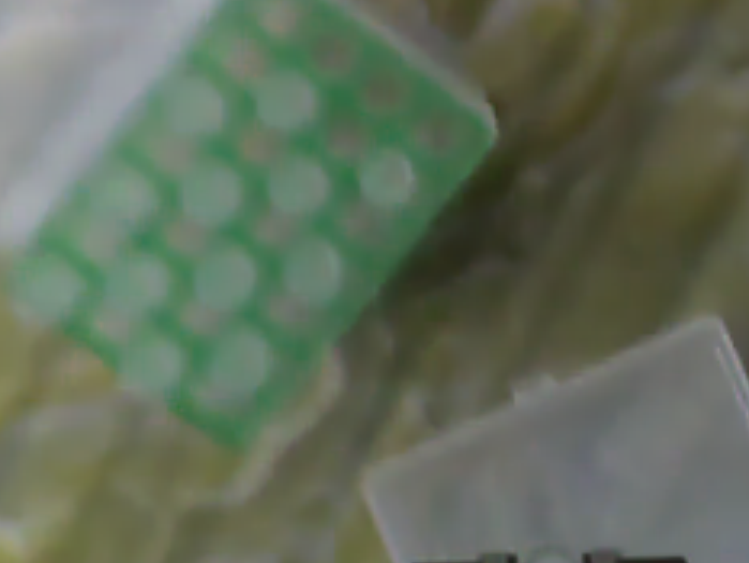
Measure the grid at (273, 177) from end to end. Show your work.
Actual size: about 12.2 cm
Edge pixels: (120, 374), (387, 32)
Size in pixels = sqrt((387 - 120)^2 + (374 - 32)^2) = 434 px
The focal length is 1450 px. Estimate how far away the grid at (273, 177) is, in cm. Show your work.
Distance = focal length * actual size / size in pixels = 1450 * 12.2 / 434 = 40.8 cm
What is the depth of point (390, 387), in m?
0.558
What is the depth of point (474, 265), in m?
0.553
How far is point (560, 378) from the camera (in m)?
0.559
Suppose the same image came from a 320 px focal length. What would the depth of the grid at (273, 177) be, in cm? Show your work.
Distance = focal length * actual size / size in pixels = 320 * 12.2 / 434 = 9.0 cm
